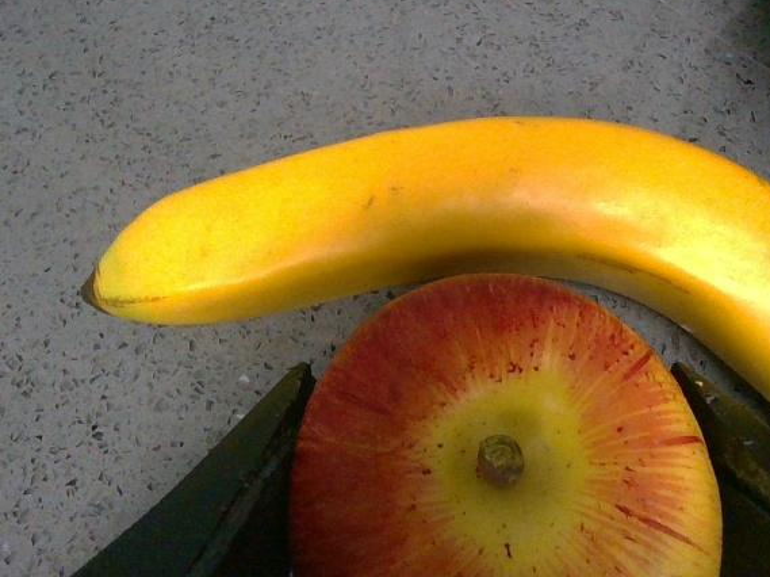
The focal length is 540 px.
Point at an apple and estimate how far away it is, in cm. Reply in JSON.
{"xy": [494, 428], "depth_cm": 7.4}
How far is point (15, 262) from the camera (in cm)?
16.0
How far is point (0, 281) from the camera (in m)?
0.157
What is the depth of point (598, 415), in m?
0.074
